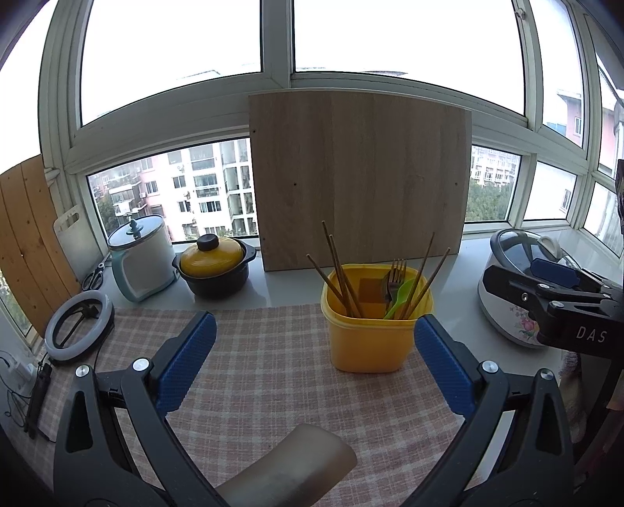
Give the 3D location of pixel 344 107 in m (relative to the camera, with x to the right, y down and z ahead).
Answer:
(0.067, -0.294, 0.444)

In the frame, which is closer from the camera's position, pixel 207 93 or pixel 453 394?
pixel 453 394

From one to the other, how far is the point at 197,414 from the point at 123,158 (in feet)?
2.074

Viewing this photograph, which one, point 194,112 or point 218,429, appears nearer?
point 218,429

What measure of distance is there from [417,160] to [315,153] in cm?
24.1

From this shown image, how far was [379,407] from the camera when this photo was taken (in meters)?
0.281

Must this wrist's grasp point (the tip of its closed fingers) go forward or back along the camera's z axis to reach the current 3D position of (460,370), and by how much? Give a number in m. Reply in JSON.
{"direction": "back", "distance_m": 0.065}

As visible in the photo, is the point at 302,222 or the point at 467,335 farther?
the point at 302,222

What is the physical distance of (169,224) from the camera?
63.5 cm

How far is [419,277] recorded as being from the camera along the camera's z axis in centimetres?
31.9

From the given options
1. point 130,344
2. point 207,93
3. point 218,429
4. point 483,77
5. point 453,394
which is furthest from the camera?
point 483,77

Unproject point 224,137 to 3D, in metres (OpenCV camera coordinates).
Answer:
(-0.210, -0.259, 0.501)

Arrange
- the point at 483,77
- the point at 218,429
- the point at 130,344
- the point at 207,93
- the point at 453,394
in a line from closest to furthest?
the point at 453,394, the point at 218,429, the point at 130,344, the point at 207,93, the point at 483,77

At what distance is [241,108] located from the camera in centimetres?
44.6

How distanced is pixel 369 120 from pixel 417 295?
371 mm

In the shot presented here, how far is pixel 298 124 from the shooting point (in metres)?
0.454

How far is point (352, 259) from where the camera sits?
592mm

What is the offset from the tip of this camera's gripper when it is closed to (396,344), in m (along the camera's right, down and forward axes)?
(0.108, 0.091, 0.148)

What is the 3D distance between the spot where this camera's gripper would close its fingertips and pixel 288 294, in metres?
0.390

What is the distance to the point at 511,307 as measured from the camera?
12.41 inches

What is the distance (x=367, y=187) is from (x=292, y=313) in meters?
0.316

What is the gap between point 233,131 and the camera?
0.486 meters

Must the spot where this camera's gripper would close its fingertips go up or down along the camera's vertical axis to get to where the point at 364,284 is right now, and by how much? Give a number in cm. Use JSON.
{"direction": "down", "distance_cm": 2.4}

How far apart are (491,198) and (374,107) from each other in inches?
23.73

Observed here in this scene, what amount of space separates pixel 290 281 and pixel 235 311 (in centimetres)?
14.8

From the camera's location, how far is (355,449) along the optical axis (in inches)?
8.97

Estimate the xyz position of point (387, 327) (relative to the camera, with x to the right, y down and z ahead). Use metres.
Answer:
(0.085, 0.093, 0.255)
